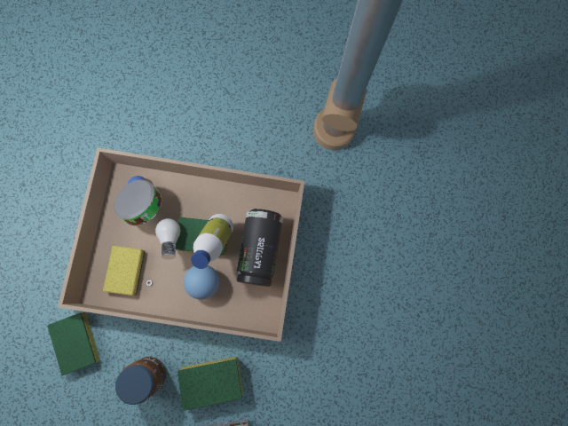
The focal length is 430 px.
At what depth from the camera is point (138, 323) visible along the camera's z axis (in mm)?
840

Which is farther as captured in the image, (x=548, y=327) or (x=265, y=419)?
(x=548, y=327)

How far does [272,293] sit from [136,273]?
0.873ft

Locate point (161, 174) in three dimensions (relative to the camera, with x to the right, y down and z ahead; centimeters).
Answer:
(-25.2, -8.0, 89.4)

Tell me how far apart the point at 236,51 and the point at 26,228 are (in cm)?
57.0

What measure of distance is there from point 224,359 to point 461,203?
57.8 cm

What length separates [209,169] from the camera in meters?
0.827

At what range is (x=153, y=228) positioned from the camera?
873 millimetres

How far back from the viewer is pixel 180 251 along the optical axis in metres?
0.867

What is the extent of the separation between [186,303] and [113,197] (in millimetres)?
262

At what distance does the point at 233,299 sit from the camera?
33.63 inches

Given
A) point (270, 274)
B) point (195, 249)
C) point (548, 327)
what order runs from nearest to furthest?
point (195, 249) < point (270, 274) < point (548, 327)

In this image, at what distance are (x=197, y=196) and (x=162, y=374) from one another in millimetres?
345

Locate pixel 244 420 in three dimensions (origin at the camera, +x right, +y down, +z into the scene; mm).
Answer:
(-74, 388, 812)

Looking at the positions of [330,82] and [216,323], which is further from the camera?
[330,82]

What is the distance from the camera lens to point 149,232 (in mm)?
871

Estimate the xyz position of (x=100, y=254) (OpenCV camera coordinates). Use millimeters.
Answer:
(-363, 82, 859)

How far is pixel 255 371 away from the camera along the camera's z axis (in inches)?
32.83

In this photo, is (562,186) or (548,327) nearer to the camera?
(548,327)

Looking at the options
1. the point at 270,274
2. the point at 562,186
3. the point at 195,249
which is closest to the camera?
the point at 195,249

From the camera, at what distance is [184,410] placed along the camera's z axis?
2.556 feet

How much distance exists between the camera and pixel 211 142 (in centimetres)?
91.5

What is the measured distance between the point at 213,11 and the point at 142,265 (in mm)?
580
